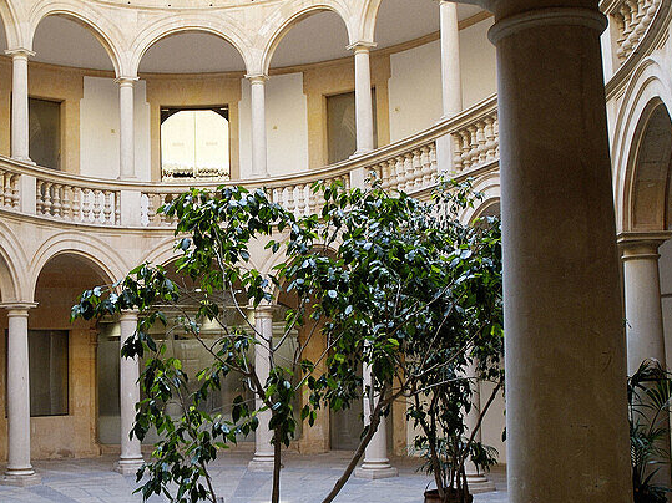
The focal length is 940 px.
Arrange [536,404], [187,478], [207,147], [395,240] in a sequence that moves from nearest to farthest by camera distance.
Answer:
[536,404], [187,478], [395,240], [207,147]

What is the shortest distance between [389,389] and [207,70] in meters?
16.1

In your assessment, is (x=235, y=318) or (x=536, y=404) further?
(x=235, y=318)

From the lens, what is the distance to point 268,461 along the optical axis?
17.3 meters

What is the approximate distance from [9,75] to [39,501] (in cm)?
993

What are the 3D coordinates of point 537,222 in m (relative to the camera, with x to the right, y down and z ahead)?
(0.70, -0.10, 3.42)

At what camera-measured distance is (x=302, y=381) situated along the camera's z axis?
523 cm

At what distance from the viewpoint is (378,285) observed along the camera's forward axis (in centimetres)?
622

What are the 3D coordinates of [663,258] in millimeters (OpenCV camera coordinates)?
(5027, 123, 15292)

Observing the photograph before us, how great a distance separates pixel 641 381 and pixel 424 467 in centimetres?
329

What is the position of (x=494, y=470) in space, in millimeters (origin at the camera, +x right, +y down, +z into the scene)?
(2798, 3925, 17127)

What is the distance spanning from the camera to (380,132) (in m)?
20.4

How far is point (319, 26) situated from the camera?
1952cm

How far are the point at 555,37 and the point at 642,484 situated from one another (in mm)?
5929

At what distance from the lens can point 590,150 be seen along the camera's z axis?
347 centimetres

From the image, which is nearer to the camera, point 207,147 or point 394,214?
point 394,214

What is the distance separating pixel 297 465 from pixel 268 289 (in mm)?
13374

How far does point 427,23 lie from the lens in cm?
1925

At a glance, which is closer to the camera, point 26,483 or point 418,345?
point 418,345

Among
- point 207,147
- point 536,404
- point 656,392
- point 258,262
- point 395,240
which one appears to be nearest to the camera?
point 536,404

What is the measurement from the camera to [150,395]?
511 cm

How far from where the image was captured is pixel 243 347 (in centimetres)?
538

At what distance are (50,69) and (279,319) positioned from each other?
25.0 feet
